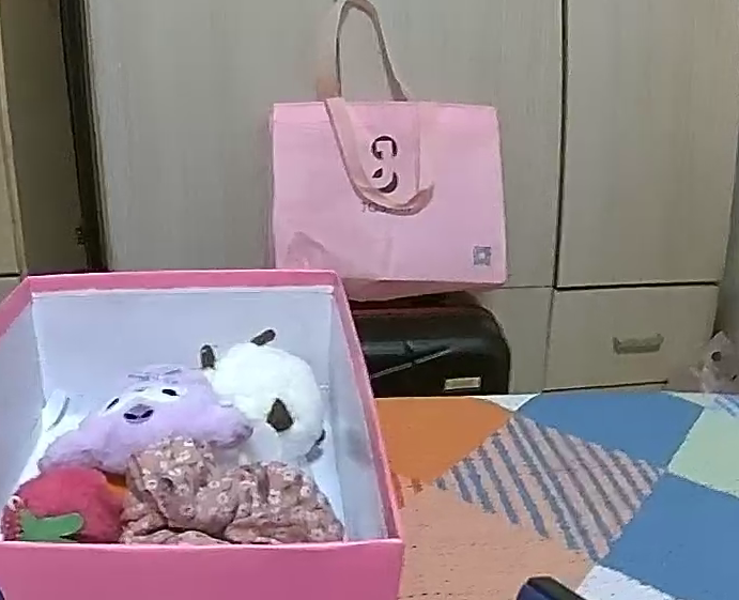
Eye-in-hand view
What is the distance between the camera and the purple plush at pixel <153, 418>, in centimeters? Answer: approx. 37.6 centimeters
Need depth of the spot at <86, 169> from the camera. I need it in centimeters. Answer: approx. 116.1 centimeters
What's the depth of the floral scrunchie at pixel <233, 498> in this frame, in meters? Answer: approx. 0.334 meters
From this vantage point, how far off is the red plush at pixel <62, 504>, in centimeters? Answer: approx. 31.7 centimeters
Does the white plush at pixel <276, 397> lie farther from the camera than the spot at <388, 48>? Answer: no
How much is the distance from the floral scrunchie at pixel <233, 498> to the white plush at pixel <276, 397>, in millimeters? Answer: approx. 119 millimeters
